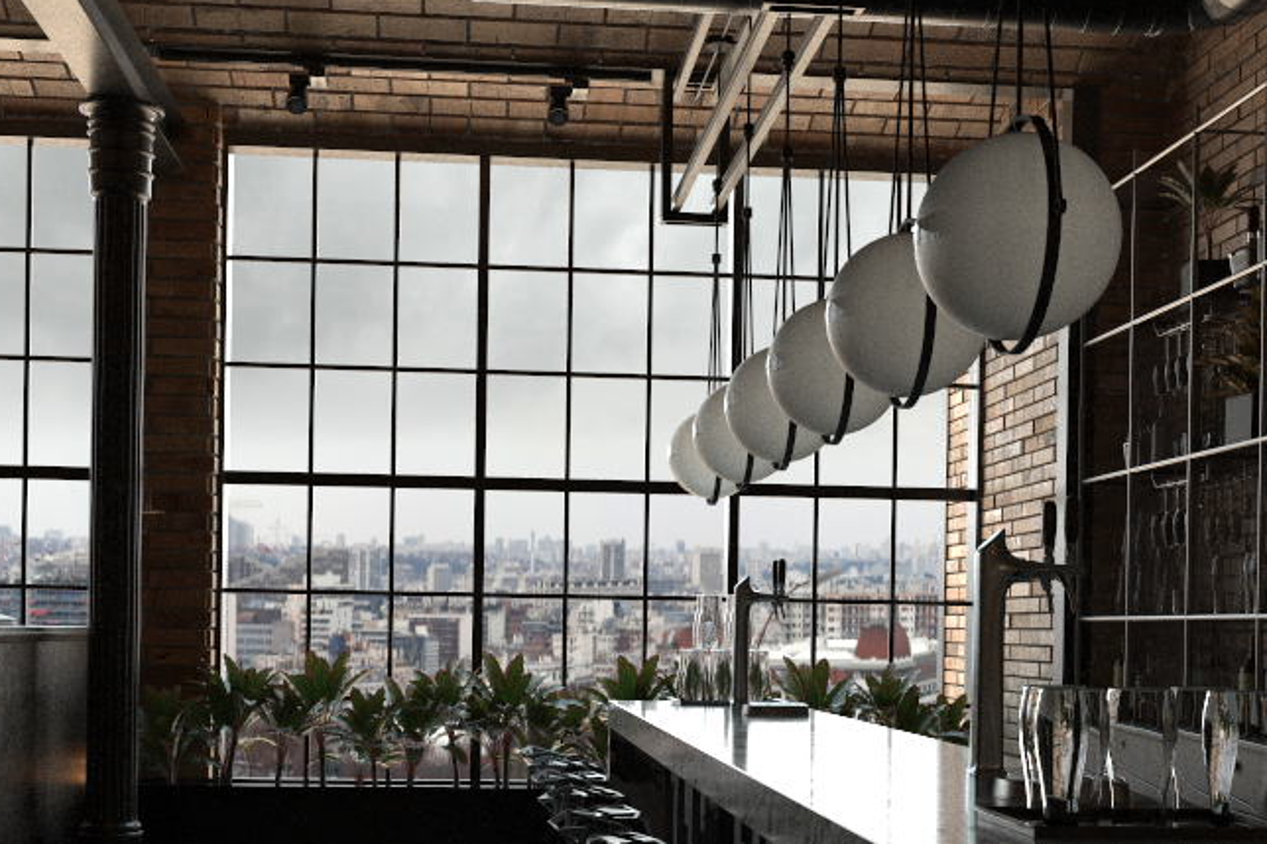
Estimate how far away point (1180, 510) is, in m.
6.338
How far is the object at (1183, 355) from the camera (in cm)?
638.1
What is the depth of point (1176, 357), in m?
6.434
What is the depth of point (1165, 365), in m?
6.543
